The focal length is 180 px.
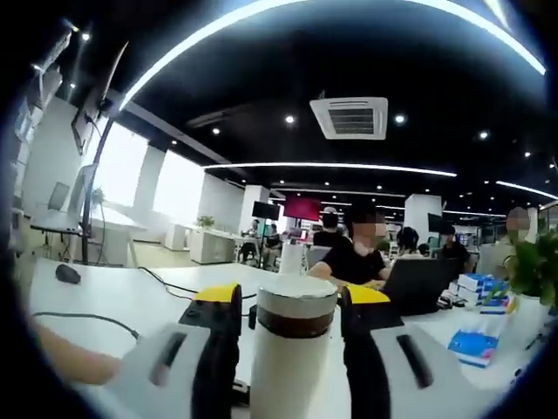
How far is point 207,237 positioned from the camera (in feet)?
11.72

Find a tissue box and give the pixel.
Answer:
[476, 345]

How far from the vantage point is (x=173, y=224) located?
3.81 m

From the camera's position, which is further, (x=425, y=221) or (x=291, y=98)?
(x=425, y=221)

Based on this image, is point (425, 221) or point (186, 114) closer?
point (186, 114)

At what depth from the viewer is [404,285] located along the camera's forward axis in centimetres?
46.8

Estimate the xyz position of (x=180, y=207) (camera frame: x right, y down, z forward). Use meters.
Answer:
(-3.190, 0.129, 4.692)

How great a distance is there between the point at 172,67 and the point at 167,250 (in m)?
3.75

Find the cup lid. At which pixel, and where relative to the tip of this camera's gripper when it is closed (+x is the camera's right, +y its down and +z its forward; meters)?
(294, 301), offset (-0.008, 0.006, -0.025)

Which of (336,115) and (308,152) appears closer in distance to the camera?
(336,115)

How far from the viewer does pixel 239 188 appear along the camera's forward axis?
6.67 metres

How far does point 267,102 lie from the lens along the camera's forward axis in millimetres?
2656

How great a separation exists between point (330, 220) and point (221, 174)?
4890 millimetres

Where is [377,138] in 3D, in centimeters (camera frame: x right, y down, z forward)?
(140.3, -103.3, 257.9)

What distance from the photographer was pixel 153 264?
229.0 cm

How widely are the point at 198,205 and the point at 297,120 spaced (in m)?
4.12

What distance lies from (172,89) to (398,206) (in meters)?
6.75

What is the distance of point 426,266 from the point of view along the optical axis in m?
0.44

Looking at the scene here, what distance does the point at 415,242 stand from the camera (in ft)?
5.09
